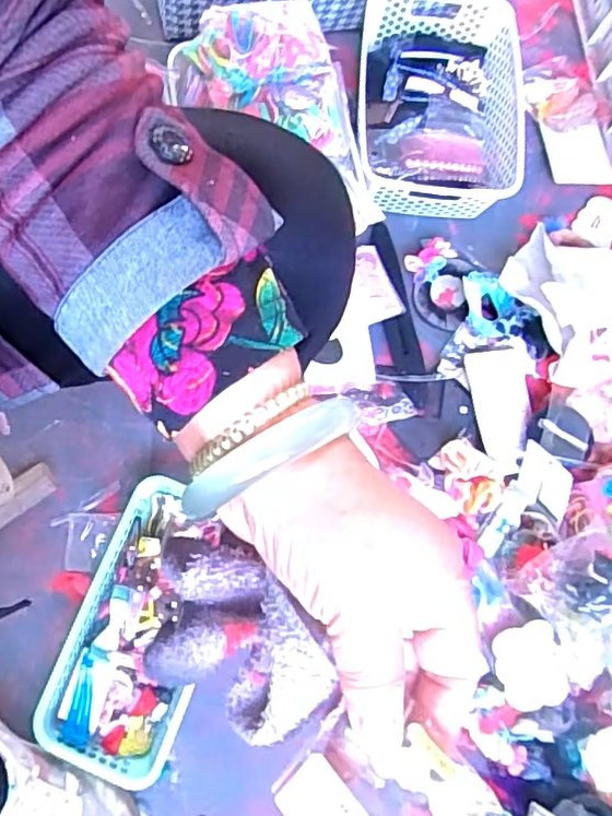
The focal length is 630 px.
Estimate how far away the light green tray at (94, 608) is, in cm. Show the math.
Edges: (182, 486), (62, 761)
Actual span ≈ 30.8 cm
Apparent span = sqrt((182 - 62)^2 + (761 - 486)^2) = 300 px
Depth = focal length * actual span / apparent span = 630 * 30.8 / 300 = 64.7 cm
